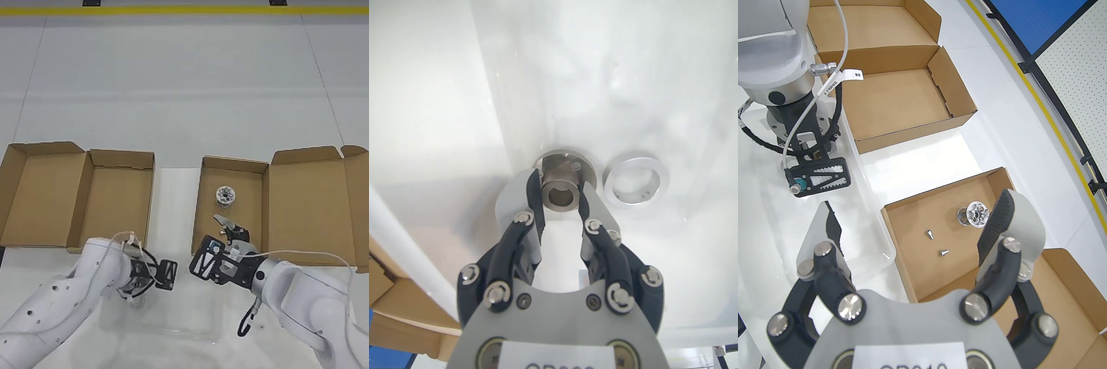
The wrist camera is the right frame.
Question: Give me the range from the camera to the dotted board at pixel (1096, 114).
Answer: 1.458 m

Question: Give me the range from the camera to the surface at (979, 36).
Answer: 1.599 m

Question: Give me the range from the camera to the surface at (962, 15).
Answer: 1.594 m

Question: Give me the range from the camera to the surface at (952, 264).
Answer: 0.381 m

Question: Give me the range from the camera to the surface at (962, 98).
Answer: 0.442 m

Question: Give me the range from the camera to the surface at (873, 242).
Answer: 0.338 m

